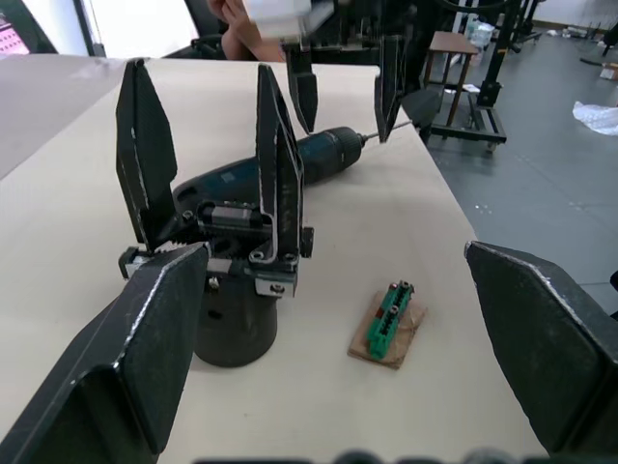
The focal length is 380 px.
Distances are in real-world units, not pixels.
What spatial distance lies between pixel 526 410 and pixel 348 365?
12.7cm

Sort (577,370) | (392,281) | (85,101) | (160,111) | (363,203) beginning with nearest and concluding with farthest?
(577,370) → (160,111) → (392,281) → (363,203) → (85,101)

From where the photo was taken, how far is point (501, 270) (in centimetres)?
8.3

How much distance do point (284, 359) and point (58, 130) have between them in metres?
0.371

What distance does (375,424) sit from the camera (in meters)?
0.171

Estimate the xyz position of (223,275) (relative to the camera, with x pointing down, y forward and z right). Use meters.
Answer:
(0.018, 0.150, -0.033)

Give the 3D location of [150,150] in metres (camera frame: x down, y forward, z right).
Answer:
(-0.029, 0.141, -0.058)

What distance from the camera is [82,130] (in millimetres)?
413

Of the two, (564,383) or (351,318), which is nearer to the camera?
(564,383)

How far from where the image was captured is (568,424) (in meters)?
0.064

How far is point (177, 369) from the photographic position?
77 mm

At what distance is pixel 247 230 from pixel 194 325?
9.1 cm

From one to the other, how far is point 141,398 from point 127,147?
0.098m

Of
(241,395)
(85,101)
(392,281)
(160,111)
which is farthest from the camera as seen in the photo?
(85,101)

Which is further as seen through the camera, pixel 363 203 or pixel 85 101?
pixel 85 101

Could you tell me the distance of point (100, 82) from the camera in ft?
1.775

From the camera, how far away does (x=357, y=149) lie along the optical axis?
339 millimetres

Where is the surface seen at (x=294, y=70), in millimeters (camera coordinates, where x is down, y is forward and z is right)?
(-122, 295, -9)

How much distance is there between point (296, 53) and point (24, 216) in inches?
9.44

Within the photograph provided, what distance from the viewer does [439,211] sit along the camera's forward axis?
0.305m

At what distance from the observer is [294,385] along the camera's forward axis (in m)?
0.186

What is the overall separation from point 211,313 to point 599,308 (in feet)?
0.435

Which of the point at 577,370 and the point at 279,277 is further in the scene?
the point at 279,277
